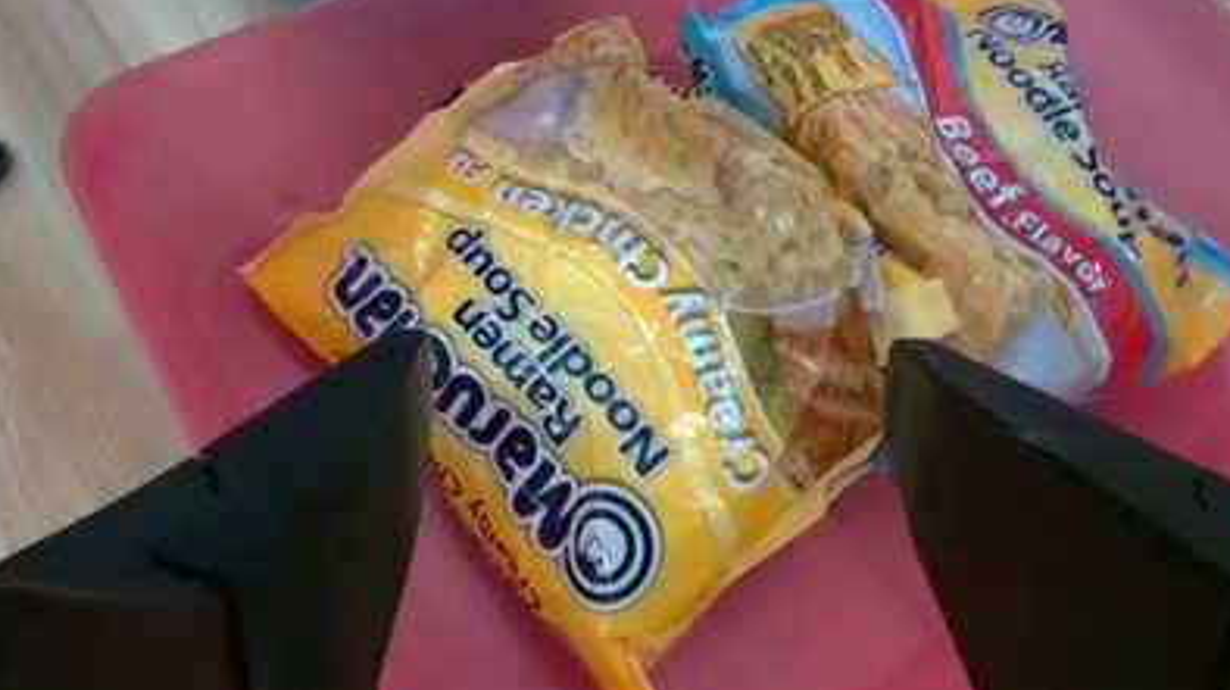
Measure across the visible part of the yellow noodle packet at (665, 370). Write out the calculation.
Actual size ≈ 12.9 cm
Edges: (437, 109), (802, 528)
Size in pixels = √((802 - 437)² + (528 - 109)²) = 556 px
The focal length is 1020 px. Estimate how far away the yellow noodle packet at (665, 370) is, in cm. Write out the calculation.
Depth = focal length · actual size / size in pixels = 1020 · 12.9 / 556 = 23.7 cm
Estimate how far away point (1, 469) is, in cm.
23.0
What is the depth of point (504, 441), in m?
0.210
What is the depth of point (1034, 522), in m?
0.077
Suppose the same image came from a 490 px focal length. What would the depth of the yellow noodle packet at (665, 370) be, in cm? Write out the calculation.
Depth = focal length · actual size / size in pixels = 490 · 12.9 / 556 = 11.4 cm
